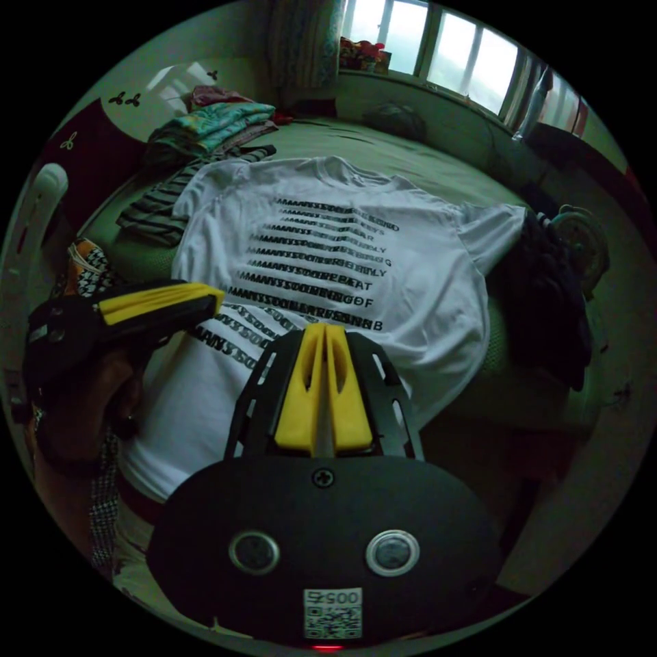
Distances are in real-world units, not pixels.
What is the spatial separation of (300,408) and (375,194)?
417 millimetres

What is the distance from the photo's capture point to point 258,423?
6.3 centimetres

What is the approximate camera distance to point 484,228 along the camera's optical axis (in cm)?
25.8

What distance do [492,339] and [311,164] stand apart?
0.480 m

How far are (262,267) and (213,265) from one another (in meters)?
0.082

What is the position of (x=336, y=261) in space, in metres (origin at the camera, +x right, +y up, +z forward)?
(0.008, 0.098, 0.248)

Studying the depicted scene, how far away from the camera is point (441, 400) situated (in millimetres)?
227

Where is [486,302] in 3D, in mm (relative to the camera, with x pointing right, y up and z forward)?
(233, 46, 230)

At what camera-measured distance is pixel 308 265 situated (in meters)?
0.246

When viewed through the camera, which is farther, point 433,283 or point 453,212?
point 453,212

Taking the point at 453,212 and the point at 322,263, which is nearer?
the point at 322,263

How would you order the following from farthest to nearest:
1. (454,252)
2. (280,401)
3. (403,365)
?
(454,252) → (403,365) → (280,401)

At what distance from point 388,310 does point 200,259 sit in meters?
0.288

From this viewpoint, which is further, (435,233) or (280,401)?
(435,233)

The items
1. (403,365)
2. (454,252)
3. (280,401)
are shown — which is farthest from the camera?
(454,252)

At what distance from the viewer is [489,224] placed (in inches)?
9.95

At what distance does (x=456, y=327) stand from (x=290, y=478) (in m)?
0.248

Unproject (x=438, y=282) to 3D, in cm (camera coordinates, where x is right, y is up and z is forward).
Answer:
(15.1, 7.1, 24.0)

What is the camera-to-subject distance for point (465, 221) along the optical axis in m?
0.303

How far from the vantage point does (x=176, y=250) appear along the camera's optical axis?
10.04 inches

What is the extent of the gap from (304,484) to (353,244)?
28.1cm

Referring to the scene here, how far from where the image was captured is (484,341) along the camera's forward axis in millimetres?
216

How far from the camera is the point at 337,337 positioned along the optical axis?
10.5 centimetres
